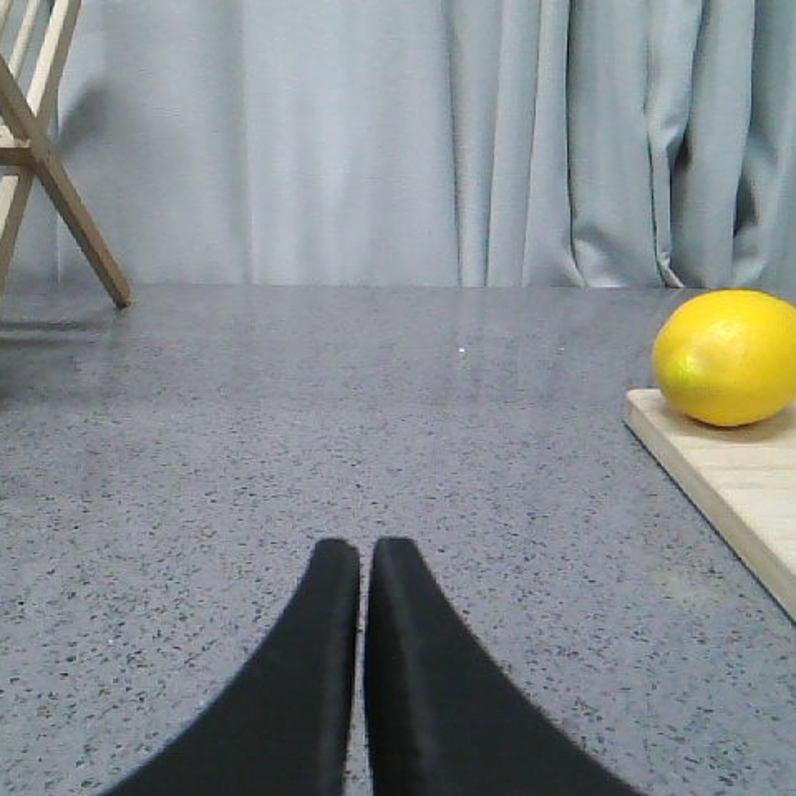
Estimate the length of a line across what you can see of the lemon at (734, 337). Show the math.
True span ≈ 6.6 cm
Edge pixels: (734, 289), (734, 425)
Span in the image = 425 - 289 = 136 px
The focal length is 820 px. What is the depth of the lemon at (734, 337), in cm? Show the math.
Distance from the camera = focal length * true span / span in the image = 820 * 6.6 / 136 = 39.8 cm
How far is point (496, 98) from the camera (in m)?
0.715
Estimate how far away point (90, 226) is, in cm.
58.8
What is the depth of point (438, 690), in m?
0.074
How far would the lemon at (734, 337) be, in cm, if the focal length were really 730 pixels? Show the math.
Distance from the camera = focal length * true span / span in the image = 730 * 6.6 / 136 = 35.4 cm
